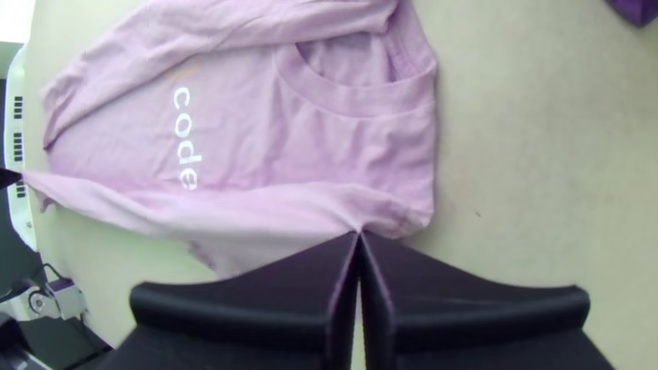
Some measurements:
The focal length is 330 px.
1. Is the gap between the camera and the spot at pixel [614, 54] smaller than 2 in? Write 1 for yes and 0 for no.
0
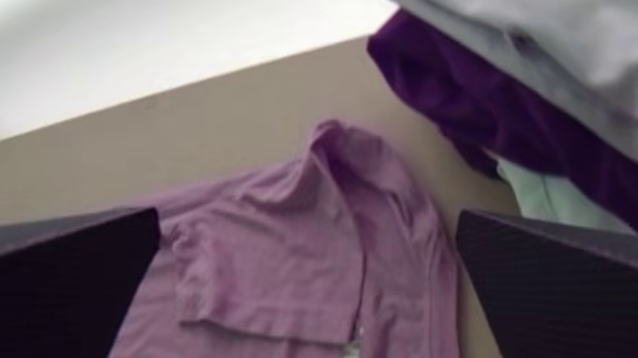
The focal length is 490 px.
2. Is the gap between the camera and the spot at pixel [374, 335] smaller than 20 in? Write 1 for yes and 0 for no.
1
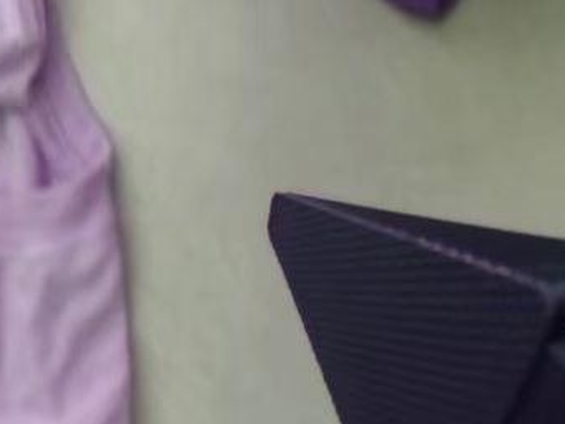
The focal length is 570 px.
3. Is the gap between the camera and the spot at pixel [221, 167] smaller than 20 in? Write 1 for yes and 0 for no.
1
